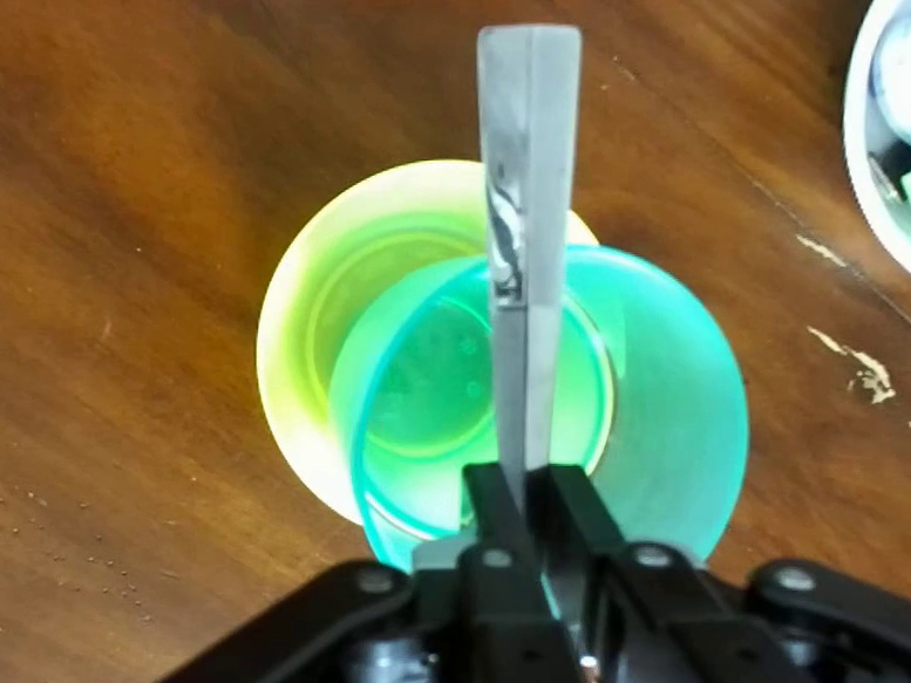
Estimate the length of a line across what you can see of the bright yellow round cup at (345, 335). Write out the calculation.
True span ≈ 10.5 cm
Endpoints: (287, 462), (426, 161)
Span in pixels = √((426 − 287)² + (462 − 161)²) = 332 px
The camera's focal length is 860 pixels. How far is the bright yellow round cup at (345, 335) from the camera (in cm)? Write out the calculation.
Depth = focal length × true span ÷ span in pixels = 860 × 10.5 ÷ 332 = 27.2 cm
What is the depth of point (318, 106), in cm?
29.8
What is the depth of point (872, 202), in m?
0.306
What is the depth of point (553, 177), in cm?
15.0
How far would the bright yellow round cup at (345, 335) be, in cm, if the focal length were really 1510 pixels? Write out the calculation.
Depth = focal length × true span ÷ span in pixels = 1510 × 10.5 ÷ 332 = 47.8 cm
